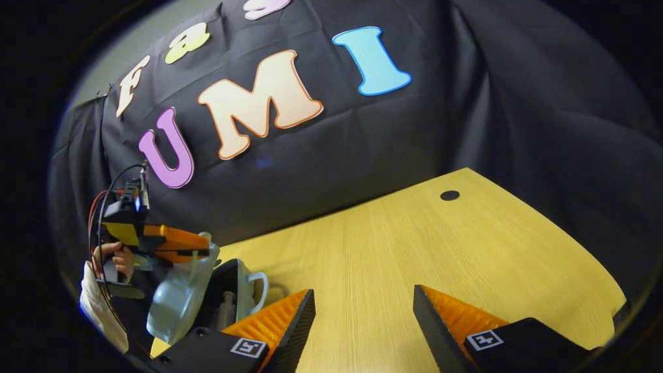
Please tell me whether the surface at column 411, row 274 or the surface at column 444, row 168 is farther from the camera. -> the surface at column 444, row 168
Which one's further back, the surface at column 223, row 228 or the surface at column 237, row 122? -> the surface at column 223, row 228
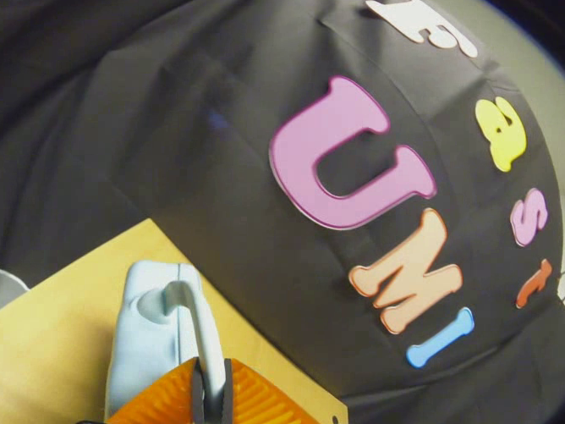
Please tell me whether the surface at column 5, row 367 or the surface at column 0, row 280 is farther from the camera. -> the surface at column 0, row 280
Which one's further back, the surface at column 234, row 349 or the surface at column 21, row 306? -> the surface at column 234, row 349
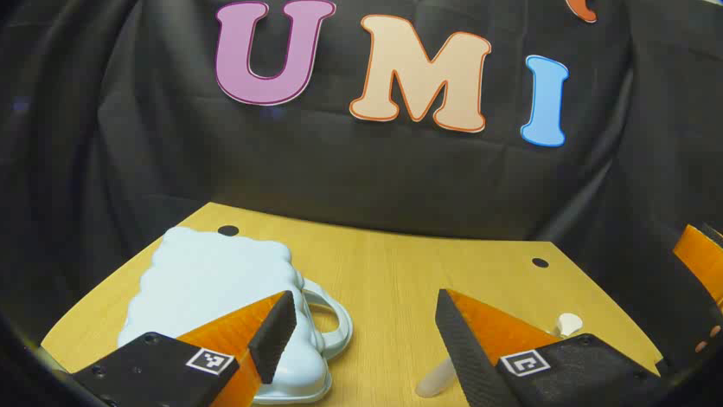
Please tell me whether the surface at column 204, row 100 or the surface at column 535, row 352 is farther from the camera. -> the surface at column 204, row 100
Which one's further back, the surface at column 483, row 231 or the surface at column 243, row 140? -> the surface at column 483, row 231
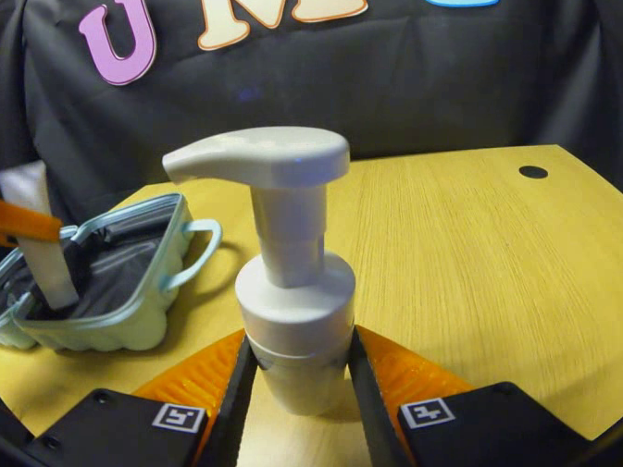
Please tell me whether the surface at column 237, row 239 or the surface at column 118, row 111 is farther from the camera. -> the surface at column 118, row 111
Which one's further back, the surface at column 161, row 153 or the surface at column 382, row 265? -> the surface at column 161, row 153
